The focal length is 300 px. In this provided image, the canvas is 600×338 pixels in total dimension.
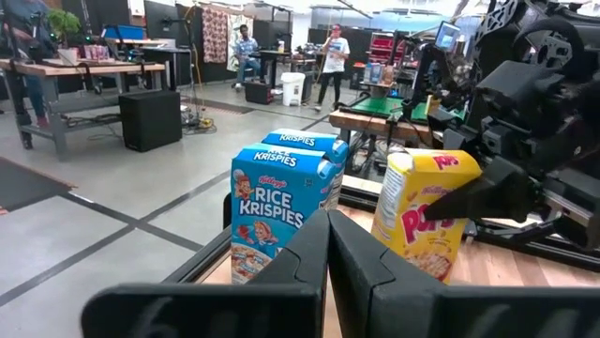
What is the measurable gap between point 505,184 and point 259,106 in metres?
5.646

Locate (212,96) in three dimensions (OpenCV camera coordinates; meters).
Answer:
(-1.691, -1.422, 5.720)

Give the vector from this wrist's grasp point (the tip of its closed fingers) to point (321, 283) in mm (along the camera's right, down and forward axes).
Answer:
(-6, 3, -49)

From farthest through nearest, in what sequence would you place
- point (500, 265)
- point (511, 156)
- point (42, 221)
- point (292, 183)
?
point (42, 221), point (500, 265), point (511, 156), point (292, 183)

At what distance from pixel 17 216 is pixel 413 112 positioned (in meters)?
2.742

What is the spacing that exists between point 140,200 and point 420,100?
7.267 ft

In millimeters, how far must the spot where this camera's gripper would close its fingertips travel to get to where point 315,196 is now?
111

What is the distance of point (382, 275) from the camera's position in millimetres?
62

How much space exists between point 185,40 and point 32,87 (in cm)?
204.3

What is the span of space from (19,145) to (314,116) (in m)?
3.897

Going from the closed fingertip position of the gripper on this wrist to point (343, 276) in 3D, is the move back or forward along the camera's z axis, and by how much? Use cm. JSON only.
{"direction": "back", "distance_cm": 3.0}

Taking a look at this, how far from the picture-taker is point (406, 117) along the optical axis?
1.722 meters

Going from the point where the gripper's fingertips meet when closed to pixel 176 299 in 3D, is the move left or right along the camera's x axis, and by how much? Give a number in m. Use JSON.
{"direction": "left", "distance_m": 0.024}

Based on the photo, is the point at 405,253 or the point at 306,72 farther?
the point at 306,72

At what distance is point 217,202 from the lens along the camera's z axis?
99.91 inches

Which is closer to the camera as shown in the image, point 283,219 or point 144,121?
point 283,219

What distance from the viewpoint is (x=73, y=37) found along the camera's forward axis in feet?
10.415

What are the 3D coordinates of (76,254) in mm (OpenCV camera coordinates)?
(-1343, 495, 1787)

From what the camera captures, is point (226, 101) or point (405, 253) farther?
point (226, 101)

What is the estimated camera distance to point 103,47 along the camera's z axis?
3.299 meters

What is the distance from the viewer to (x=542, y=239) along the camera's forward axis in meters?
0.623

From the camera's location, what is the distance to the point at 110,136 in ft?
12.405

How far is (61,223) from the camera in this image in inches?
81.01

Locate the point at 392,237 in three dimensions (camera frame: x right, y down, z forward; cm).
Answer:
(8.0, 5.7, 26.7)

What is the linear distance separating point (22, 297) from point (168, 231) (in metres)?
0.793

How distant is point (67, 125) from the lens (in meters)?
3.154

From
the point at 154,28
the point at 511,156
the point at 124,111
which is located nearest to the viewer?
the point at 511,156
